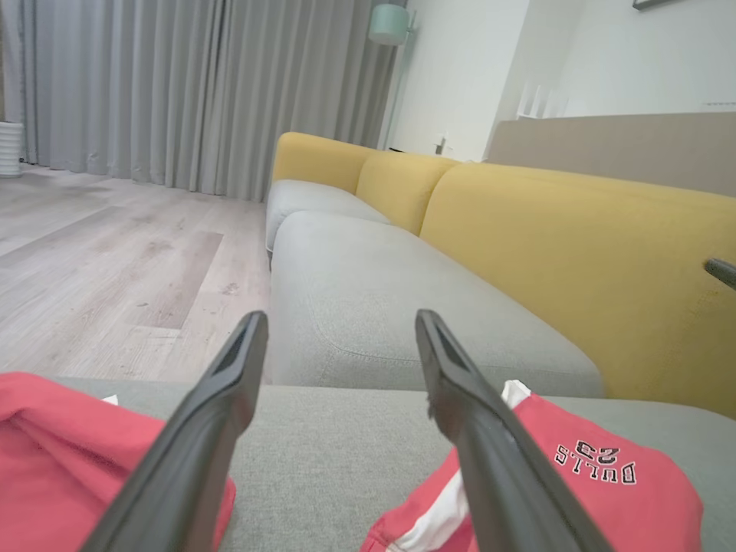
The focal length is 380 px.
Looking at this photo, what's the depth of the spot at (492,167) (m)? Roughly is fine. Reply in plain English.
From the lens, the spot at (492,167) is about 1.37 metres away.

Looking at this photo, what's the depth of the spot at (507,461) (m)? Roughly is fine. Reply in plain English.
From the lens, the spot at (507,461) is about 0.07 metres away.

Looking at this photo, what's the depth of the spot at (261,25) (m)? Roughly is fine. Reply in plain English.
From the lens, the spot at (261,25) is about 3.01 metres away.

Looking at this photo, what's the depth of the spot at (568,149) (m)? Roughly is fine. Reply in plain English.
From the lens, the spot at (568,149) is about 1.37 metres away.

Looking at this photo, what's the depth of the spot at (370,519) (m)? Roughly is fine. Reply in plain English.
From the lens, the spot at (370,519) is about 0.23 metres away.

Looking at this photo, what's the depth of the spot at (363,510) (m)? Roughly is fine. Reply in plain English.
From the lens, the spot at (363,510) is about 0.24 metres away.

